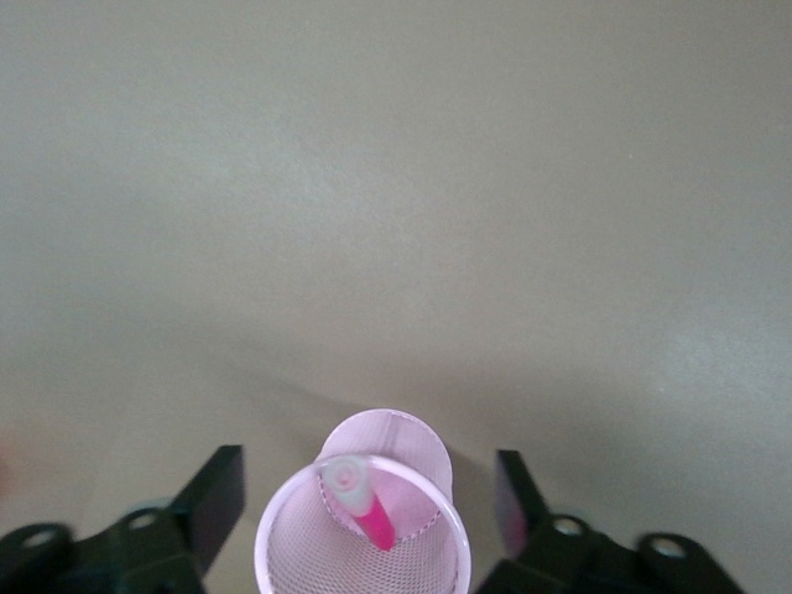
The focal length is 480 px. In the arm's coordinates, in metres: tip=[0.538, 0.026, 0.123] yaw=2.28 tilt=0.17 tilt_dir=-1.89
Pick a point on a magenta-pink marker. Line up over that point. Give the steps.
Magenta-pink marker: pixel (344, 475)
Spot straight below the gripper: (384, 451)
Error right in the image ≈ -0.013 m
Error up in the image ≈ -0.003 m
Image right, in the arm's axes = (cos(yaw), sin(yaw)) = (cos(2.28), sin(2.28)) = (-0.651, 0.759)
Image up, in the arm's axes = (-sin(yaw), cos(yaw)) = (-0.759, -0.651)
Move = error right × image right + error up × image up = -0.013 × (-0.651, 0.759) + (-0.003) × (-0.759, -0.651) = (0.011, -0.008) m
Target = tip + move = (0.538, 0.026) + (0.011, -0.008) = (0.549, 0.018) m
Distance to move = √(0.011² + (-0.008)²) = 0.014 m
Already lined up (within 0.02 m)? 0.014 < 0.02, so yes
